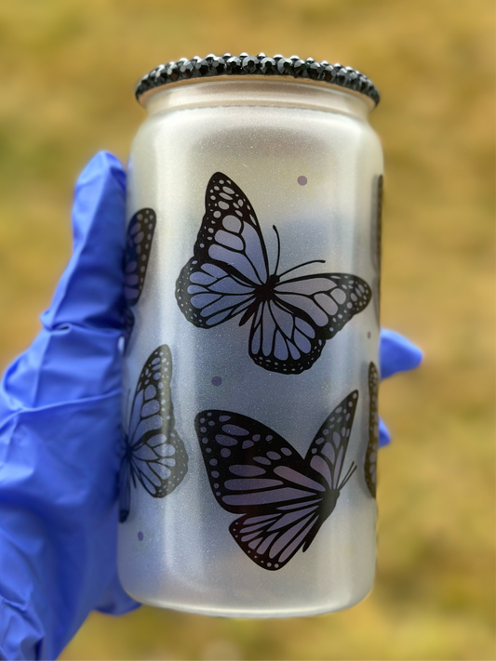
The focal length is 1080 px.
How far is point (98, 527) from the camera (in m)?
0.33
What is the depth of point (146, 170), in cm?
29.1
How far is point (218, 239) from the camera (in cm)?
27.8
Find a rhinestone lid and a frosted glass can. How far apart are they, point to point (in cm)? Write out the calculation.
Rhinestone lid: at (257, 70), depth ≈ 27.4 cm
Frosted glass can: at (253, 349), depth ≈ 27.6 cm
Difference in the image plane ≈ 7.1 cm
Depth difference = 27.6 − 27.4 = 0.2 cm
Straight-line distance = √(difference in the image plane² + depth difference²) = √(7.1² + 0.2²) = 7.1 cm
